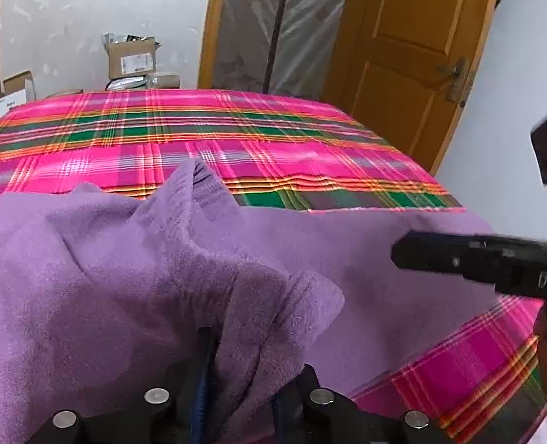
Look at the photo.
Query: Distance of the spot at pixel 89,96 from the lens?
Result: 50.7 centimeters
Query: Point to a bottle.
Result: no bottle in view
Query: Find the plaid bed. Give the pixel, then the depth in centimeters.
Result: 295,139, 46.0 centimeters
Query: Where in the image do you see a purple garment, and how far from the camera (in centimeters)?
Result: 106,294, 12.3 centimeters
